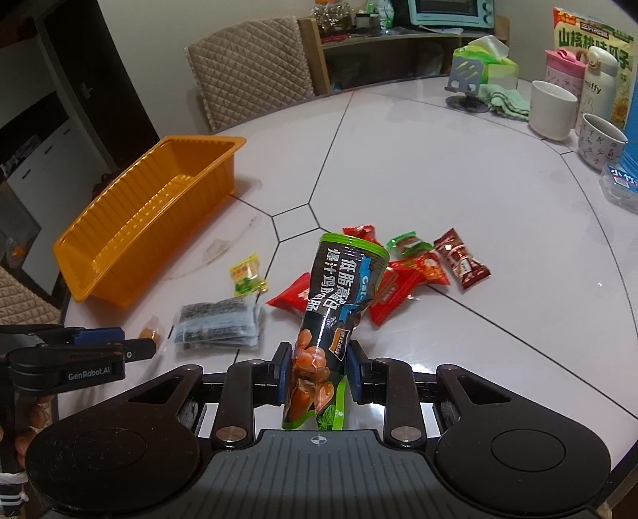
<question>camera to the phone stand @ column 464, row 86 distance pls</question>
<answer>39.7 centimetres</answer>
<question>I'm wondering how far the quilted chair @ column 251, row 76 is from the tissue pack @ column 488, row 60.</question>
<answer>85.2 centimetres</answer>
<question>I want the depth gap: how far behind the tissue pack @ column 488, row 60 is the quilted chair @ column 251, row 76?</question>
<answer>51.2 centimetres</answer>
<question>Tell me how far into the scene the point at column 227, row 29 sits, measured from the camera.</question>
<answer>77.4 centimetres</answer>
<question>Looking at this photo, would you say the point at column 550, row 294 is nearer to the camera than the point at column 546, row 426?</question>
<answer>no</answer>
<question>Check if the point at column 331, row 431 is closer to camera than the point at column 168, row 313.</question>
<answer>yes</answer>
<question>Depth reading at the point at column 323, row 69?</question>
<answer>84.6 centimetres</answer>
